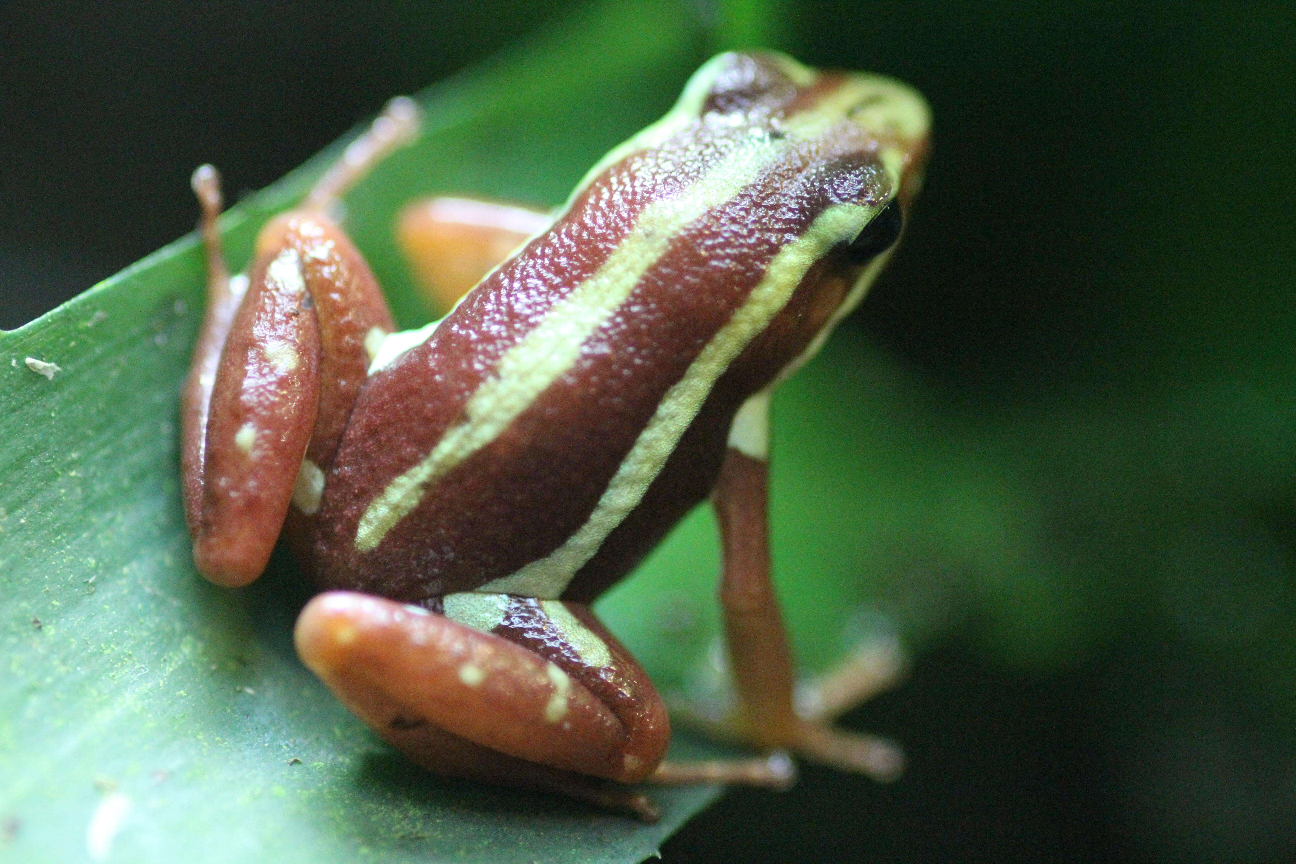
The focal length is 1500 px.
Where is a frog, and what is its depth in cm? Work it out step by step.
Pixel: (550, 430)
Edge pixels: (322, 679), (876, 78)
Size in the image = √((876 - 322)² + (679 - 78)²) = 817 px
Physical size ≈ 2.0 cm
Distance from the camera = focal length × physical size / size in the image = 1500 × 2.0 / 817 = 3.7 cm
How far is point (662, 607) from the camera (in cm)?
4.4
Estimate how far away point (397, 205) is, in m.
0.04
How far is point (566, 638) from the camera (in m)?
0.04
